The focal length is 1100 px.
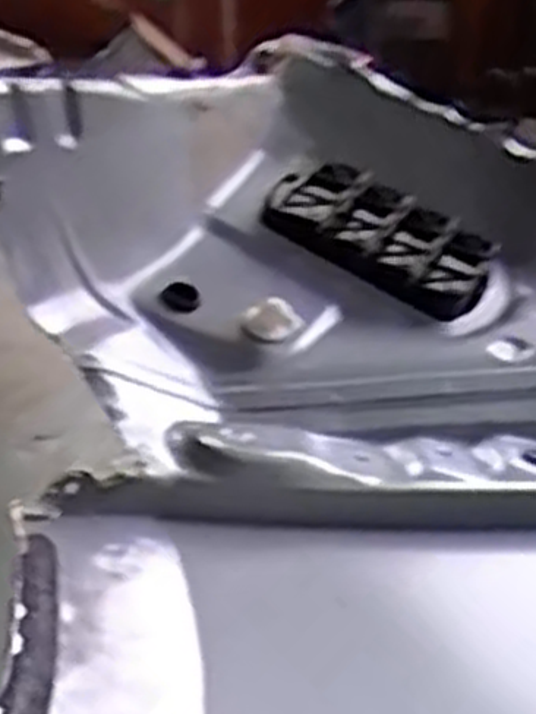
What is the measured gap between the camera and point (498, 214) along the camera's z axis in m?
0.806

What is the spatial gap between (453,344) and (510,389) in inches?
2.27

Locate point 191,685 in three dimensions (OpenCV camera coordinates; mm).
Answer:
(-32, 134, 443)

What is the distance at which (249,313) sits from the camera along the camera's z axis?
688 millimetres

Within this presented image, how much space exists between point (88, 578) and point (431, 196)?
44.6cm

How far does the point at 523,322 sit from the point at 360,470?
18.2cm

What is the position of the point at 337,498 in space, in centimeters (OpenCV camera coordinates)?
(3.8, 7.7, 59.9)

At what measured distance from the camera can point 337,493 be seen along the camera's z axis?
0.599 meters

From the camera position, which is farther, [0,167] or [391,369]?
[391,369]

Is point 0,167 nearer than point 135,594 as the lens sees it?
No

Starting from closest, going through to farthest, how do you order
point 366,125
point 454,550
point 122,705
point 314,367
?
point 122,705 < point 454,550 < point 314,367 < point 366,125

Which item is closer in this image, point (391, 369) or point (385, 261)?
point (391, 369)

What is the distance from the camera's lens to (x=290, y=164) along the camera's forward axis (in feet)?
2.709

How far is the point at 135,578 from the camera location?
0.505 meters

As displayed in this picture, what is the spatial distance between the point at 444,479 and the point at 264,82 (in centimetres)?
37.4

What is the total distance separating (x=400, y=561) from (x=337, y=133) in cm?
38.2

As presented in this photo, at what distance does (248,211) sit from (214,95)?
8.1cm

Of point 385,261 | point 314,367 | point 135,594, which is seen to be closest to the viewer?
point 135,594

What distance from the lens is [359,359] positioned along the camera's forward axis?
2.295 ft

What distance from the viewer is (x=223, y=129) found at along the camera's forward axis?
0.792 meters

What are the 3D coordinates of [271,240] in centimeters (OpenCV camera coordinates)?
(0.3, -7.7, 75.3)

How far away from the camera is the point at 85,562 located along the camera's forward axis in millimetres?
504

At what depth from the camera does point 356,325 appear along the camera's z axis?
2.359 ft
